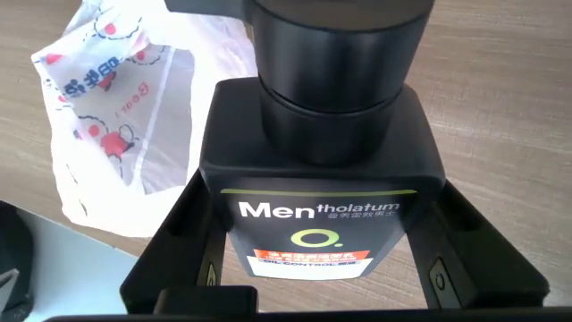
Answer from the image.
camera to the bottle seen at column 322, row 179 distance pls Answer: 7.7 cm
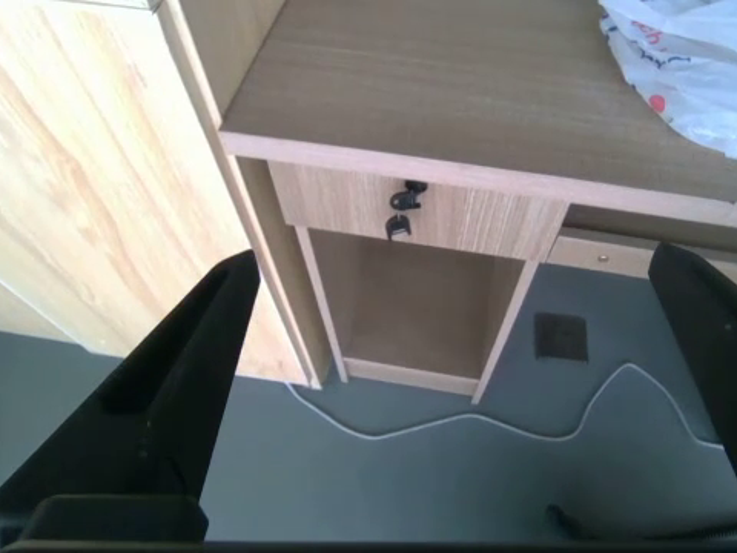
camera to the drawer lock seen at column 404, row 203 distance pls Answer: 46.0 cm
